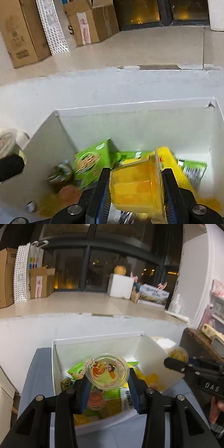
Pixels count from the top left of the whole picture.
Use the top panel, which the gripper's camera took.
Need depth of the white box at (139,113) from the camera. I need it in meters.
~0.300 m
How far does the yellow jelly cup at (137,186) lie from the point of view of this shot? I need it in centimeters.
~10.4 cm
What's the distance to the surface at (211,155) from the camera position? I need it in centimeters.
~28.4 cm
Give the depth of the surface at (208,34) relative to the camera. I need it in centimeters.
~54.2 cm
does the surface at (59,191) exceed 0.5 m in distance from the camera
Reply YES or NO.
NO
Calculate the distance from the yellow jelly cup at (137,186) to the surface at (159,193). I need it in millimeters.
~15 mm
